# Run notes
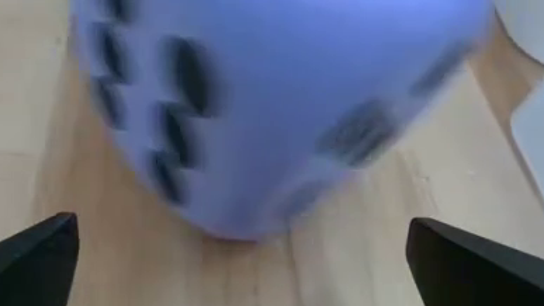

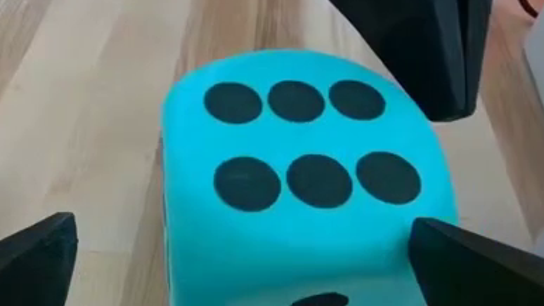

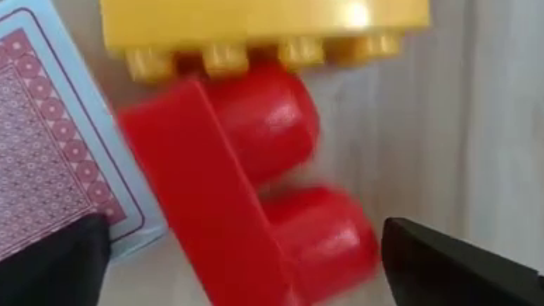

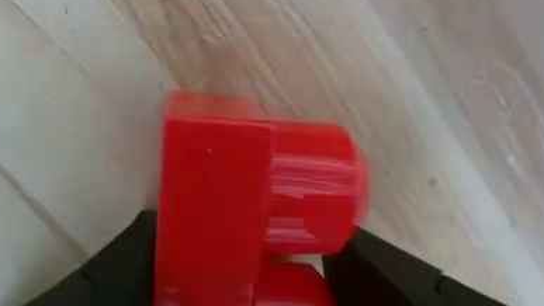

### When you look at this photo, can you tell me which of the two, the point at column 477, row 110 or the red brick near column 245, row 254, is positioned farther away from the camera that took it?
point at column 477, row 110

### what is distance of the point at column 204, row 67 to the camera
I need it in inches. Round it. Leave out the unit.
4

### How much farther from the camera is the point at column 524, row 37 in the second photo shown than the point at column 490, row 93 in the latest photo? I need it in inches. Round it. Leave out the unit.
8

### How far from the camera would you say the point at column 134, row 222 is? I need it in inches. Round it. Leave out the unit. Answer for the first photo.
5

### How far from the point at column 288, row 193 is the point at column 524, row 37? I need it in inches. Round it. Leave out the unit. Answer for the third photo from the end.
11

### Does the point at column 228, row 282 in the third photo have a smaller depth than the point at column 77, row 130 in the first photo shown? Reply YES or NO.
YES

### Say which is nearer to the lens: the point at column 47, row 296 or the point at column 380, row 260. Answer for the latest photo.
point at column 47, row 296

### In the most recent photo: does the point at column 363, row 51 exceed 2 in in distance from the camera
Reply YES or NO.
YES

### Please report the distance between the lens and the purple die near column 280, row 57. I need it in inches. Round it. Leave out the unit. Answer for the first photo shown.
4

